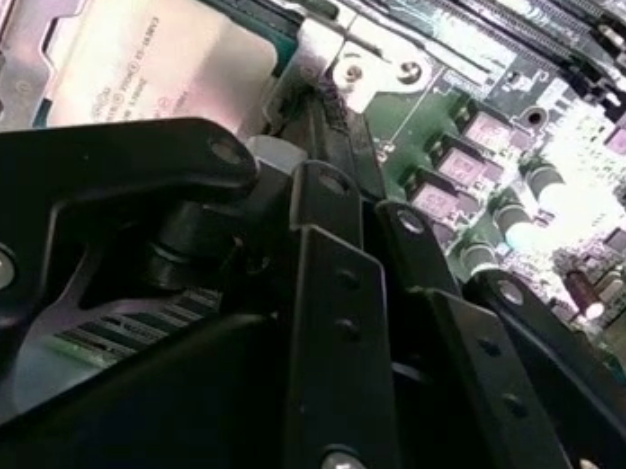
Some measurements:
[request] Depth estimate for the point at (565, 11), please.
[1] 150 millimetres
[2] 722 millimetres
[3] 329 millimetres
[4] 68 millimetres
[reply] 1
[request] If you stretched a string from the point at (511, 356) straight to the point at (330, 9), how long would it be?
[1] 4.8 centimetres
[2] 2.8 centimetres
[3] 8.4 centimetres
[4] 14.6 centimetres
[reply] 3
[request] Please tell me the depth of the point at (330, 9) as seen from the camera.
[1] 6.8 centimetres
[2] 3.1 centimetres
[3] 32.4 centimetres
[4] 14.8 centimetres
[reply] 4
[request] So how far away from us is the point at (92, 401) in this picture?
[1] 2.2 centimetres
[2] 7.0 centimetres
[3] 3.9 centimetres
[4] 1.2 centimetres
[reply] 2
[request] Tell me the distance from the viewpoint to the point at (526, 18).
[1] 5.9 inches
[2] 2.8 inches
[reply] 1
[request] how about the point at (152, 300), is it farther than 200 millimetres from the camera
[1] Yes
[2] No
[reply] 2
